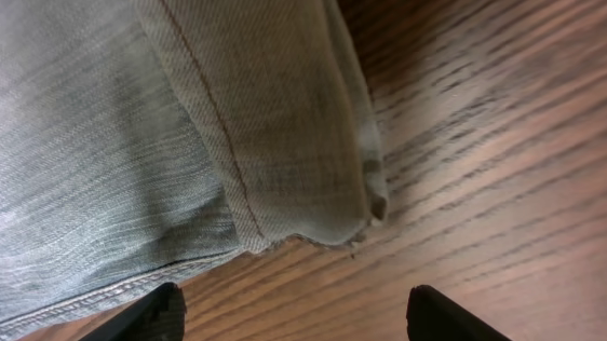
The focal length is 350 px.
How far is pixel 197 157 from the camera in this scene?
7.9cm

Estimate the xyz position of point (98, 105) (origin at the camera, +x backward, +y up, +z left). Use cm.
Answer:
(-8.2, 1.6, 4.9)

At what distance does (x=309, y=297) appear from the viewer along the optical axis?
13.3 cm

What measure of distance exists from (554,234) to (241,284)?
10.4 centimetres

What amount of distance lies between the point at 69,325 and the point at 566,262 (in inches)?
7.78

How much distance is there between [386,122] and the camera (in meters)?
0.09

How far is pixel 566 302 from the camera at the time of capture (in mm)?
128

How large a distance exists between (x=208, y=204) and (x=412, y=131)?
0.173 ft

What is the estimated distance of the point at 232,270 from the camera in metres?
0.12

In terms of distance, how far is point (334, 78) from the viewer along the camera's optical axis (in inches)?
2.47

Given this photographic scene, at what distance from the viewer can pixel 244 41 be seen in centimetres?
6.1

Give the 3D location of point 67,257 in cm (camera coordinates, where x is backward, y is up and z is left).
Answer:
(-10.8, -2.8, 7.5)

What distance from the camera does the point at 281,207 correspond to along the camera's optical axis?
0.235 ft

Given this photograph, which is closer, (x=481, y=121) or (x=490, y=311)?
(x=481, y=121)

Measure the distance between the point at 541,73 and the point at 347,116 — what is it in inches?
1.81

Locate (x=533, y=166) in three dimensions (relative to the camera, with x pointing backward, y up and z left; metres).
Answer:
(-0.091, 0.001, -0.059)

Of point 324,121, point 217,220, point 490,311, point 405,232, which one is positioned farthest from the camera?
point 490,311

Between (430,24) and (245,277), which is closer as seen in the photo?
(430,24)

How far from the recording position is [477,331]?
66 millimetres

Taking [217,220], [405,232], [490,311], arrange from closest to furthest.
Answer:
[217,220], [405,232], [490,311]

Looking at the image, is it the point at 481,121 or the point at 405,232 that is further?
the point at 405,232

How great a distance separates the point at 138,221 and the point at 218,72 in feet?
0.18

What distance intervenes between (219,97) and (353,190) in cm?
3.1
